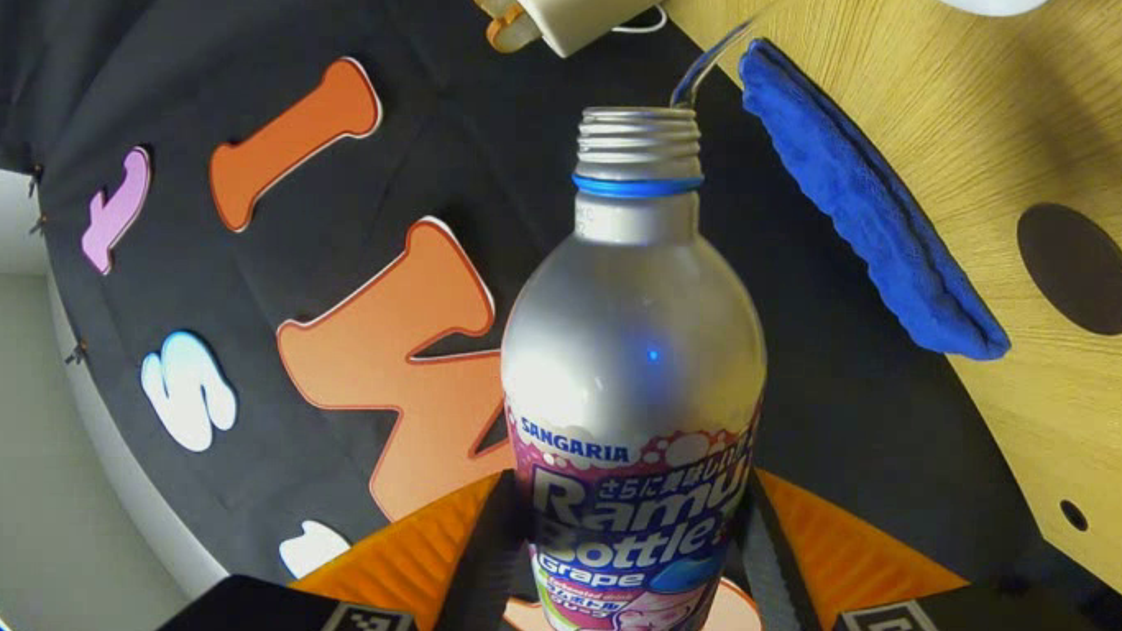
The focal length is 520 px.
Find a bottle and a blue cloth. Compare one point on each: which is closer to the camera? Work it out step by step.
Bottle: at (631, 331), depth: about 9.6 cm
Blue cloth: at (843, 175), depth: about 40.7 cm
Comparison: 9.6 < 40.7
Answer: bottle
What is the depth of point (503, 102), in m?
0.573
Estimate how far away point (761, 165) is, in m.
0.543
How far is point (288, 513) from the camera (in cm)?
59.4
